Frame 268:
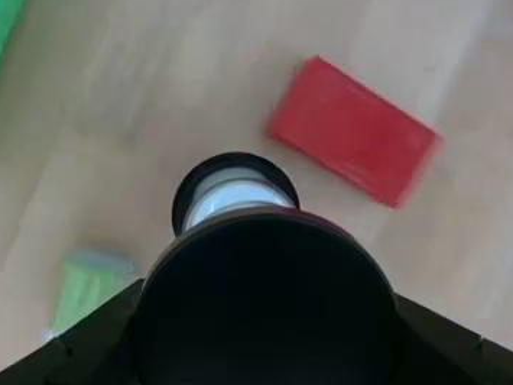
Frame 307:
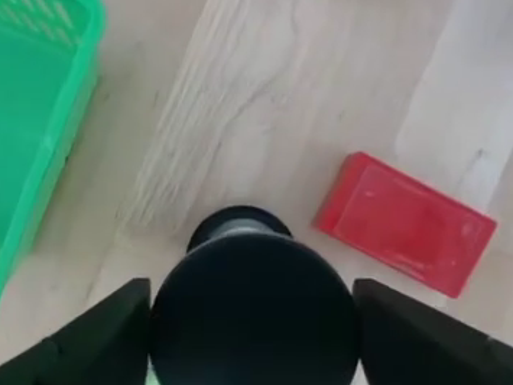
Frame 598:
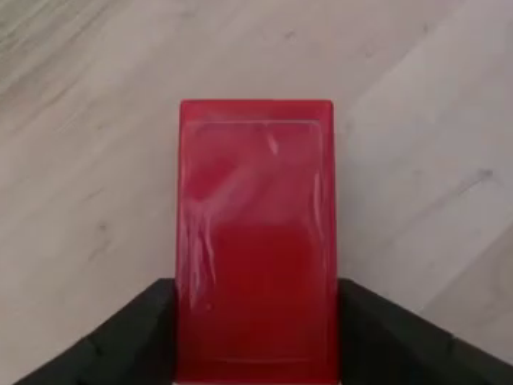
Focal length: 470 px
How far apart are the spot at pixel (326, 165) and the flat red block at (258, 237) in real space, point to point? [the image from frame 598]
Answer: 20 mm.
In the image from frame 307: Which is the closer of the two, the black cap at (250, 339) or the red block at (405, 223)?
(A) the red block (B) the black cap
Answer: B
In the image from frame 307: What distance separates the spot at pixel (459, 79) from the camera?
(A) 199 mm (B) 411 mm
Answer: A
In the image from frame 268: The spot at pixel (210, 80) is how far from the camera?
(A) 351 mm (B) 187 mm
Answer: B
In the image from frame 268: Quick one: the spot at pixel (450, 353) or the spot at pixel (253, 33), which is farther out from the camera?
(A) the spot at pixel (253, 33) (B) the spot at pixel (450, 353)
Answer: A
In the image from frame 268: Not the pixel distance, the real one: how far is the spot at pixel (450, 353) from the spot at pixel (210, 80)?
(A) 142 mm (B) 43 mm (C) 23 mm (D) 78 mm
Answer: A
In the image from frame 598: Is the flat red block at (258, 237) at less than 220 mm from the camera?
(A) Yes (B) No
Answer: A
